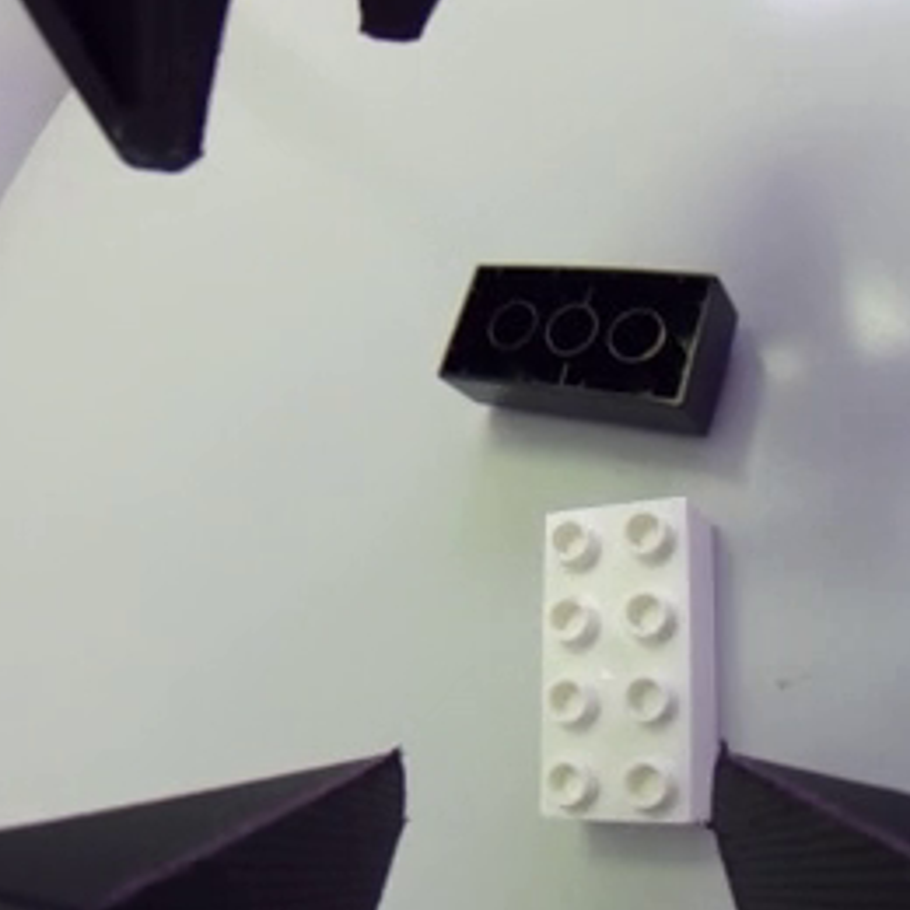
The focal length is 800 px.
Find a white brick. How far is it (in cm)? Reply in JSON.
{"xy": [624, 659], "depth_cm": 16.5}
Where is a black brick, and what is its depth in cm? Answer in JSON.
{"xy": [589, 344], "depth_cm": 17.1}
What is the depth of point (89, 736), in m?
0.262
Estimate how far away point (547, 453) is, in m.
0.195
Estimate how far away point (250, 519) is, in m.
0.240
